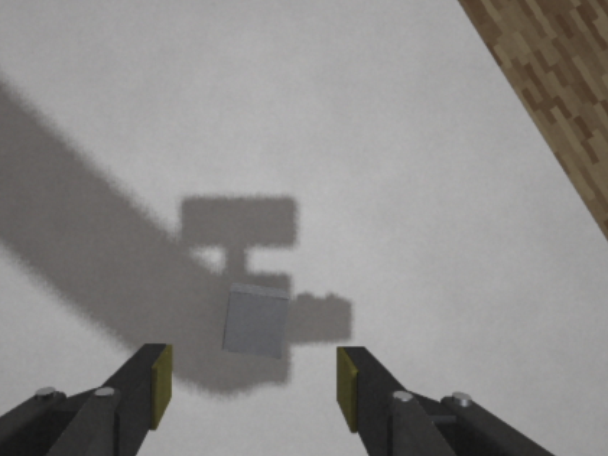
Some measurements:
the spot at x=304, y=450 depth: 29.4 cm.
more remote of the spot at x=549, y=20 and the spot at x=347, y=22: The spot at x=549, y=20.
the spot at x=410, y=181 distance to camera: 30.4 cm.
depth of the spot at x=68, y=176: 27.1 cm.
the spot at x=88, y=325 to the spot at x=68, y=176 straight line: 11.4 cm.
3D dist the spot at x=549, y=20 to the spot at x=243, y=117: 119.7 cm.
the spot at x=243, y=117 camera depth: 28.8 cm.
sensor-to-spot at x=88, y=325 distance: 27.3 cm.
